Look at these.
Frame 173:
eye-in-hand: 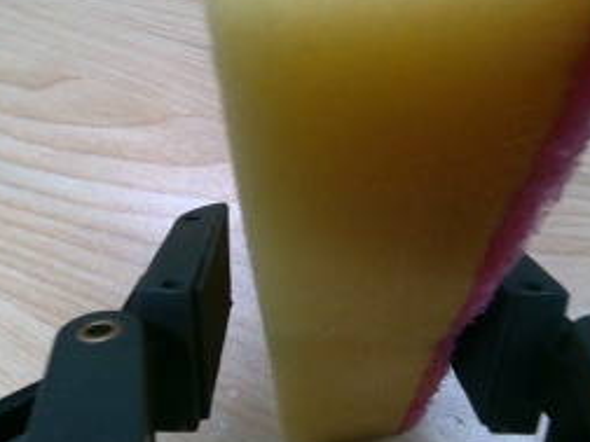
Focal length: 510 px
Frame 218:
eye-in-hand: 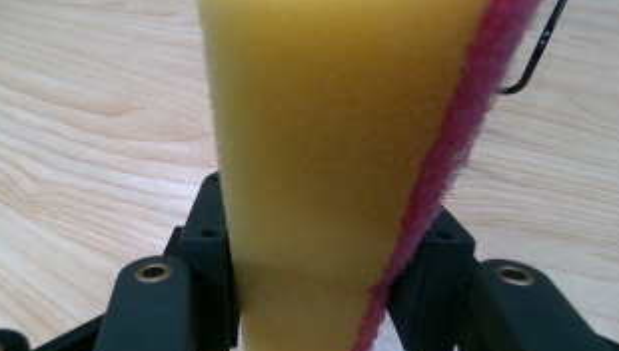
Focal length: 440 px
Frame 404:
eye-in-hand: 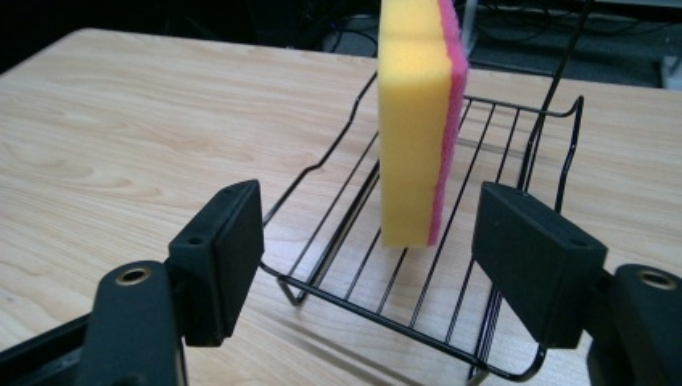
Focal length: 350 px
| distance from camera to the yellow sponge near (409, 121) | 12.8cm |
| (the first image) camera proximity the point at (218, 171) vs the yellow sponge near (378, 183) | The yellow sponge near (378, 183) |
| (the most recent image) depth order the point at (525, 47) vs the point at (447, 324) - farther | The point at (525, 47) |
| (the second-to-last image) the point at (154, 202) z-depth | 19.5cm |
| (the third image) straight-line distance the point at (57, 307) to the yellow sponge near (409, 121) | 26.9cm |
